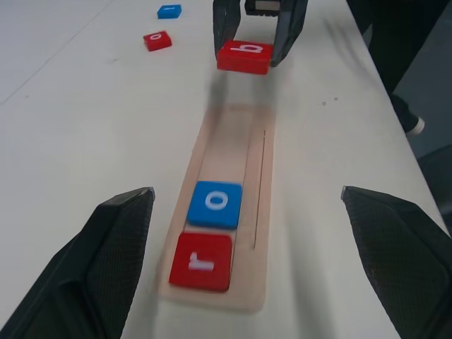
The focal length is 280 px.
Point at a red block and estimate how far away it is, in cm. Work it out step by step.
Location: (245, 56)
Endpoints: (218, 53), (270, 60)
Size in pixels = √((270 - 218)² + (60 - 53)²) = 52 px
True size ≈ 3.4 cm
Depth = focal length · true size / size in pixels = 280 · 3.4 / 52 = 18.3 cm
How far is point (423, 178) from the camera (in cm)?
19.8
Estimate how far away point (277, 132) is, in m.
0.233
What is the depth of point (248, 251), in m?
0.168
